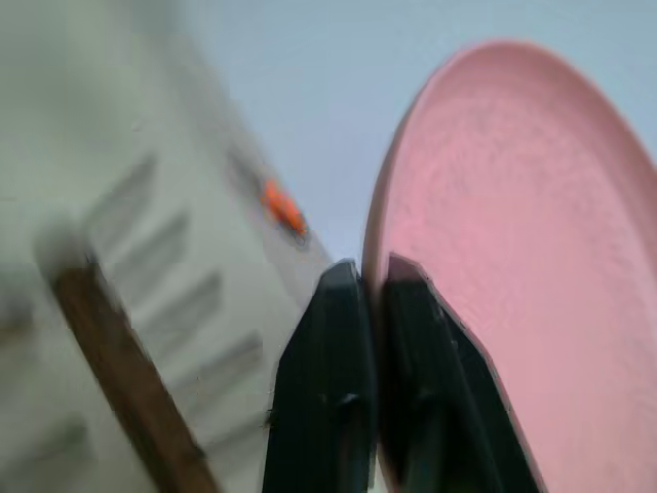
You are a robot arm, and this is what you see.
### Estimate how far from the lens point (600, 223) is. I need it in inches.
7.3 inches

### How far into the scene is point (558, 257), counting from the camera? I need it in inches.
6.7 inches

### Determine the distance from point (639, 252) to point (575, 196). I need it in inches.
1.6 inches

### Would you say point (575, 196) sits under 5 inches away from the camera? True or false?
false

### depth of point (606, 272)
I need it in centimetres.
18.2 centimetres

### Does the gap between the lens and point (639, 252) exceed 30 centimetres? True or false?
false

